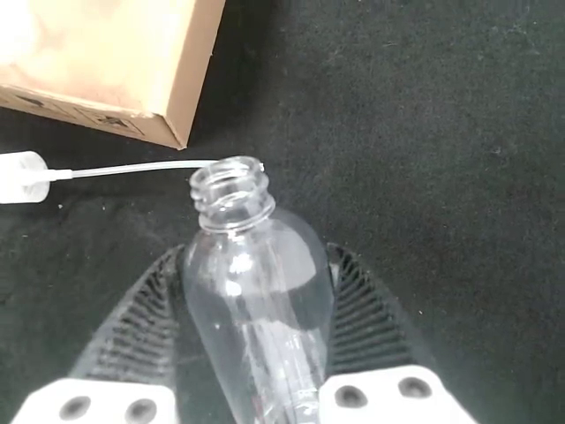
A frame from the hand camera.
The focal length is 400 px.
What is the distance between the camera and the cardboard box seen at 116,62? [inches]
about 6.3 inches
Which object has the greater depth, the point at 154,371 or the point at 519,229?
the point at 519,229
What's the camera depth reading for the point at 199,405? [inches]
about 7.4 inches
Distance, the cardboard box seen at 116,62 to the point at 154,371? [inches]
about 4.8 inches
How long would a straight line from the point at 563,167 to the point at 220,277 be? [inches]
about 7.3 inches
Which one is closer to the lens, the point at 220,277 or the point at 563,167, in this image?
the point at 220,277
